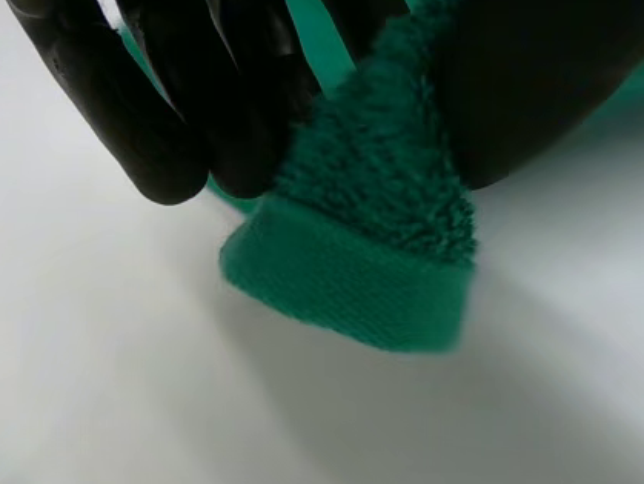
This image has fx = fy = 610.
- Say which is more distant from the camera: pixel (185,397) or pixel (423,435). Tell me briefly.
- The more distant is pixel (185,397).
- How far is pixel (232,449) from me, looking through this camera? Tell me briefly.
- About 0.221 m from the camera.
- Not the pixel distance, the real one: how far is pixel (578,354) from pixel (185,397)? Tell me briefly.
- Roughly 0.143 m.
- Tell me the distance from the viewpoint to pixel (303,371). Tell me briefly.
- 0.223 m.
